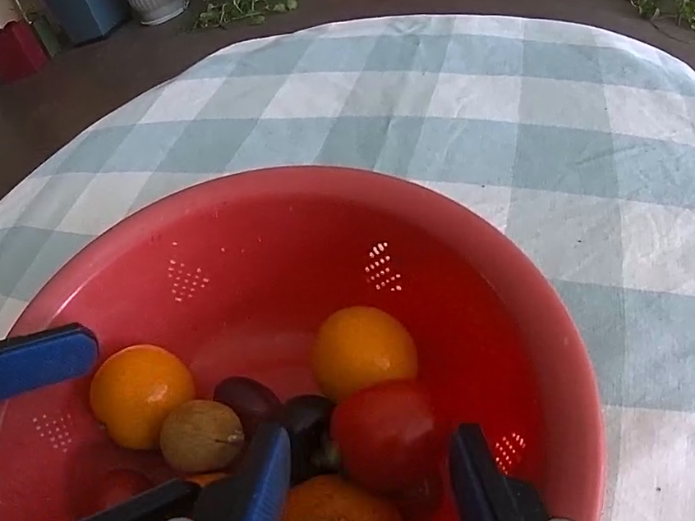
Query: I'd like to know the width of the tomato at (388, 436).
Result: Around 0.029m
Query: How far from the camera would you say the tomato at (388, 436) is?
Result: Around 0.134m
